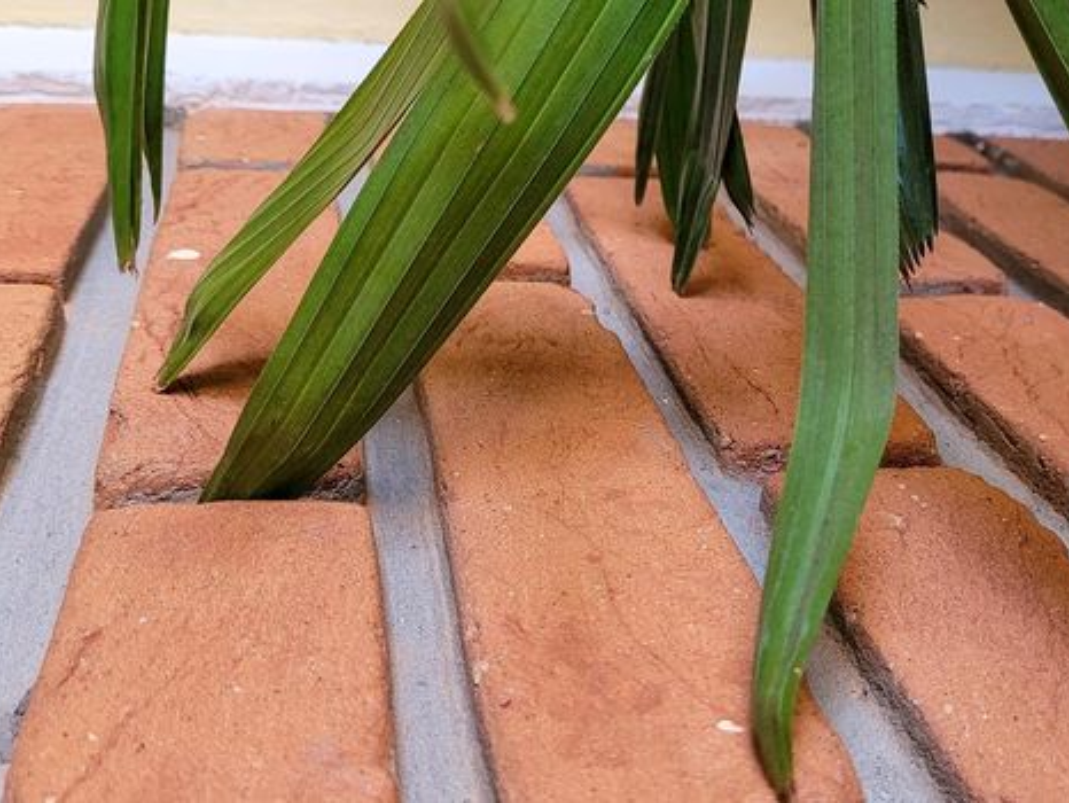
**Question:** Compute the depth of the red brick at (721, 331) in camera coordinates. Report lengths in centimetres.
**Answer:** 65.8

